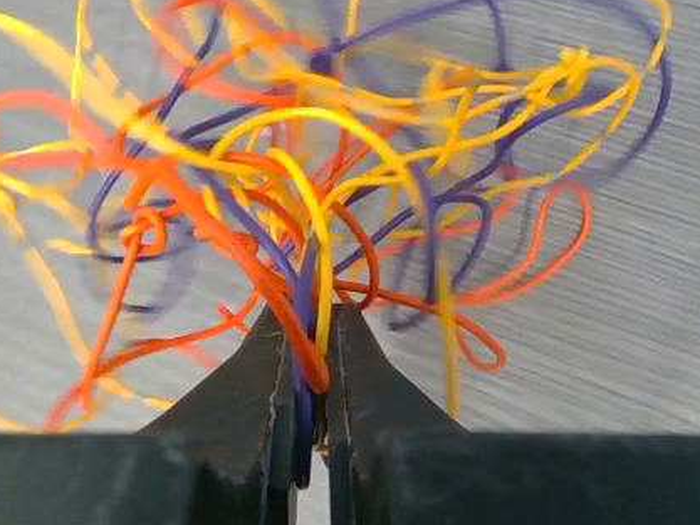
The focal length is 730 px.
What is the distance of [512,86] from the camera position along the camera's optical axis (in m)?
0.217

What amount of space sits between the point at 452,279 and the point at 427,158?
0.038 metres

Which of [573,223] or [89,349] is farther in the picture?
[89,349]

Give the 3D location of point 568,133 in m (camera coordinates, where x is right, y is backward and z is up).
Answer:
(0.064, -0.215, 0.038)

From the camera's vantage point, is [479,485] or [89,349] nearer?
[479,485]

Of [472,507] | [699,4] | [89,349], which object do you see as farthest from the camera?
[89,349]

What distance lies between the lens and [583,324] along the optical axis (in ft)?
0.714

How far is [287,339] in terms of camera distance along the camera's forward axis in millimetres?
118

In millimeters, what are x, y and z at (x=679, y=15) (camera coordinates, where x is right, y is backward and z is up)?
(93, -205, 70)

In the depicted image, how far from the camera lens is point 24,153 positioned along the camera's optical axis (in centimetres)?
26.1

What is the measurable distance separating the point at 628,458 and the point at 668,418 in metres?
0.199

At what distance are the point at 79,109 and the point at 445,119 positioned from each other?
0.130 m

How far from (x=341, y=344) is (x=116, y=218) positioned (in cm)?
16.3

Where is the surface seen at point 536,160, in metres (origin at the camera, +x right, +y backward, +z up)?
(0.056, -0.218, 0.031)

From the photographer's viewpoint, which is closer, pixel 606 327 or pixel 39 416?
pixel 606 327

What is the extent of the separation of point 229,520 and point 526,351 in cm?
18.6

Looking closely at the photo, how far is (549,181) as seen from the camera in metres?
0.217

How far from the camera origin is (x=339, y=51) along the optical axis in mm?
230

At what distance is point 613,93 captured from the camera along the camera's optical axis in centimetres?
21.1

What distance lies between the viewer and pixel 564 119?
0.215 m

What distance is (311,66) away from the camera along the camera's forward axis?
23.3 centimetres

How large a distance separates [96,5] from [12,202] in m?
0.078

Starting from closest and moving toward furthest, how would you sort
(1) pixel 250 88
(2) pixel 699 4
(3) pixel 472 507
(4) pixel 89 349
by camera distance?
(3) pixel 472 507, (2) pixel 699 4, (1) pixel 250 88, (4) pixel 89 349
